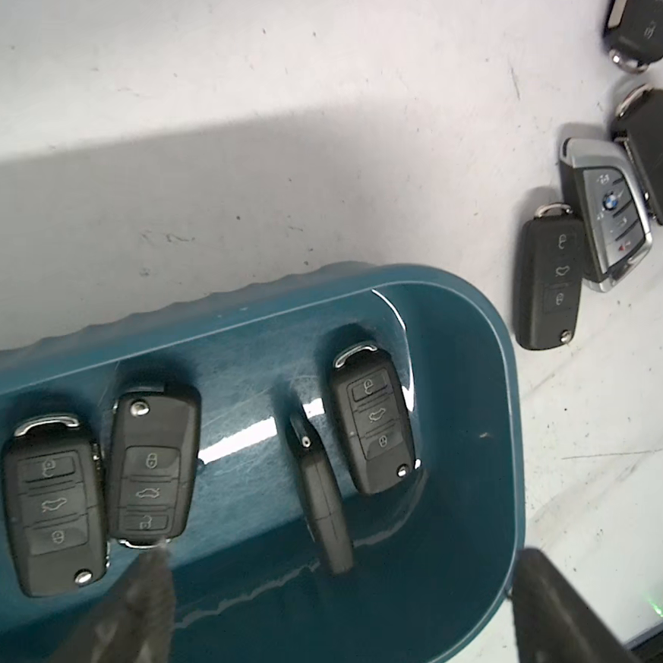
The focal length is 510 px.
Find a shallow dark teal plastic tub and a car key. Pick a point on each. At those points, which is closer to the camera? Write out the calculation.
Shallow dark teal plastic tub: at (296, 642), depth ~ 21.7 cm
Car key: at (48, 456), depth ~ 18.3 cm
Compare the depths: 18.3 < 21.7
Closer: car key
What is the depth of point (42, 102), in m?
0.17
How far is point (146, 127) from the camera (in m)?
0.19
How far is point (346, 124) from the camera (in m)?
0.21
